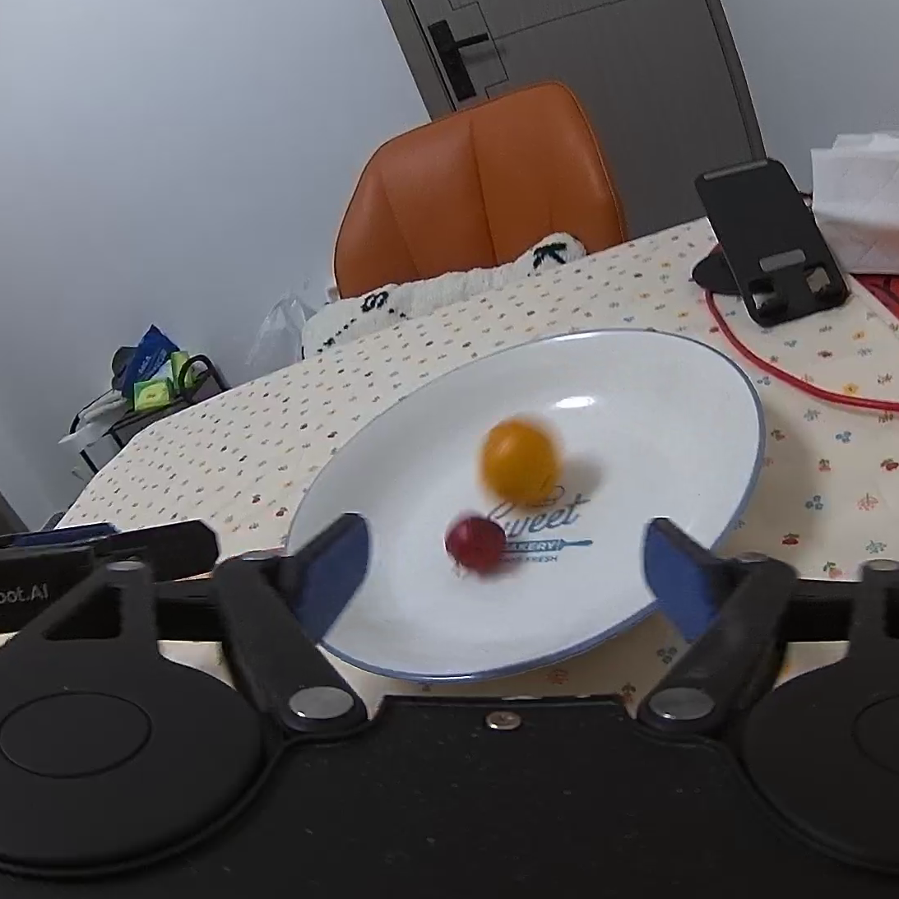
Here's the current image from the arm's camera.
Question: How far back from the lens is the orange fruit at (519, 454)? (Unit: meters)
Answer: around 0.258 meters

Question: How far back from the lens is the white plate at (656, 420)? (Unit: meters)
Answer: around 0.271 meters

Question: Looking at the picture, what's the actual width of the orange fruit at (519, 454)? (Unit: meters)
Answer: around 0.035 meters

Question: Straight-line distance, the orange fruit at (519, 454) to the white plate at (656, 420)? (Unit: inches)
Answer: around 2.6 inches

